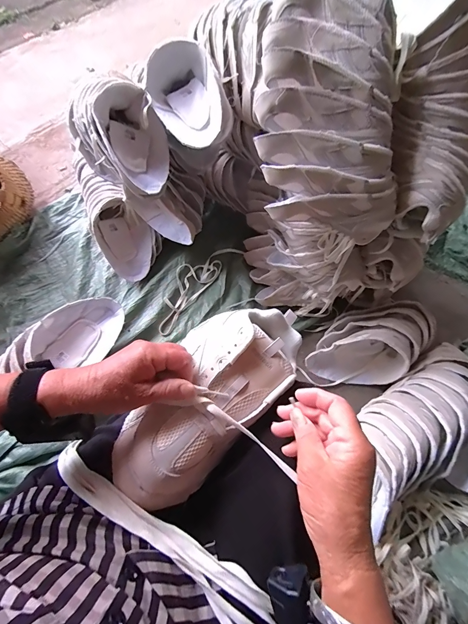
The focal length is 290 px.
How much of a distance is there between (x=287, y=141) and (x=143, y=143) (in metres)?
0.35

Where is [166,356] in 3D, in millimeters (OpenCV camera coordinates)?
(-69, 45, 297)

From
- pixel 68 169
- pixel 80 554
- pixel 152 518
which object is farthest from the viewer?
pixel 68 169

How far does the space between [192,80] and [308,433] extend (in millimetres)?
739

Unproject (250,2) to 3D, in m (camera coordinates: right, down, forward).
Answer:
(0.032, -0.612, 0.573)

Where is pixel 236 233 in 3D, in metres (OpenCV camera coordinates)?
(0.007, -0.252, 0.924)

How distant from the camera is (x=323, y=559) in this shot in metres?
0.21

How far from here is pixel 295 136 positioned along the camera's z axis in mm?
462

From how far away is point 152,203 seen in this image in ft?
2.58

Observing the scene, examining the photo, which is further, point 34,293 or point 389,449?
point 34,293

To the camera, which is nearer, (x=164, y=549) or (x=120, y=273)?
(x=164, y=549)

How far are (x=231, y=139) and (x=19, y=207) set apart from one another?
0.63 meters

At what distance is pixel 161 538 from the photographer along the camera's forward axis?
288mm

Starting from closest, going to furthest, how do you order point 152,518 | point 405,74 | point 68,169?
point 152,518 → point 405,74 → point 68,169

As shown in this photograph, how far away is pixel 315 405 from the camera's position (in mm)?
282

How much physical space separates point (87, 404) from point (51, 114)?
1501mm

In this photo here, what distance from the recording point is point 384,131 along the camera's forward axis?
0.45 meters

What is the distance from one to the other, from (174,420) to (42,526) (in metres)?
0.15

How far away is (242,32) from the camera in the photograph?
579 mm

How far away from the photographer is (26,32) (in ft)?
5.38

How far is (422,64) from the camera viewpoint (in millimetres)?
469

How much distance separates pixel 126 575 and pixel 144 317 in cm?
60.9
